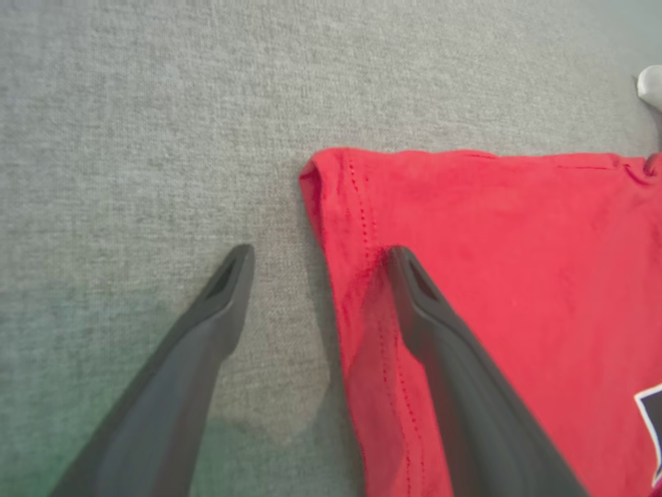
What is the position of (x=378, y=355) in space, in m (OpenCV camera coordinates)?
(0.014, 0.032, 0.101)

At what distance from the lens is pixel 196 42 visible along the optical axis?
9.4 cm

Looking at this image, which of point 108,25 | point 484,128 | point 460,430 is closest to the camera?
point 460,430

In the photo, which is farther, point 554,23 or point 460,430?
point 554,23

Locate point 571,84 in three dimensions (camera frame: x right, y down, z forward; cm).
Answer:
(12.6, -8.6, 17.7)

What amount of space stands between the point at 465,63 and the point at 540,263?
0.089 meters

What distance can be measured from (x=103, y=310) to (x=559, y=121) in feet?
0.659

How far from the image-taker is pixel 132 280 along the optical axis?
3.05 inches

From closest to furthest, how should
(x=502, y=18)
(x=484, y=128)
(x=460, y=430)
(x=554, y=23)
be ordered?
(x=460, y=430), (x=484, y=128), (x=502, y=18), (x=554, y=23)

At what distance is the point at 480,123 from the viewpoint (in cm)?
13.8

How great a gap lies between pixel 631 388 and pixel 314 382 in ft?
0.511

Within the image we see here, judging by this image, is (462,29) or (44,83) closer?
(44,83)

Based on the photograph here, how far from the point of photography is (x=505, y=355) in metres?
0.126

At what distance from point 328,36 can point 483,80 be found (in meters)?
0.073

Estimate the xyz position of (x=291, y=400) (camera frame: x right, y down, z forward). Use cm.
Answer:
(-1.0, 4.0, 8.9)

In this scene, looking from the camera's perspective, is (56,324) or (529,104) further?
(529,104)

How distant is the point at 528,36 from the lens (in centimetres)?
17.1

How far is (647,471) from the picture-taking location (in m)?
0.152

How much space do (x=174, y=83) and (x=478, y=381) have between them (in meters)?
0.104

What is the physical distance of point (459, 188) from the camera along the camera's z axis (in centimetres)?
12.6

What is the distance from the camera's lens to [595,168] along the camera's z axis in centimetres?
17.1

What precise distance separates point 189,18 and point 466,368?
0.118m

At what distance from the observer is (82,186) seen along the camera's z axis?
7.6 centimetres
